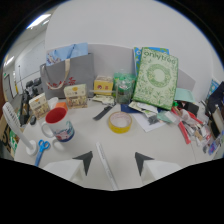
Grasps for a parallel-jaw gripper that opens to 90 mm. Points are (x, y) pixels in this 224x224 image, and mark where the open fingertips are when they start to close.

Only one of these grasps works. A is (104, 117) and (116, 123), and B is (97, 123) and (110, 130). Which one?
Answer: A

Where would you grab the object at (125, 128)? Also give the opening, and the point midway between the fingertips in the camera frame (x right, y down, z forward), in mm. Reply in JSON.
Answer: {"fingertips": [[105, 121], [114, 122]], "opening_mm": 33, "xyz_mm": [-7, 37, 330]}

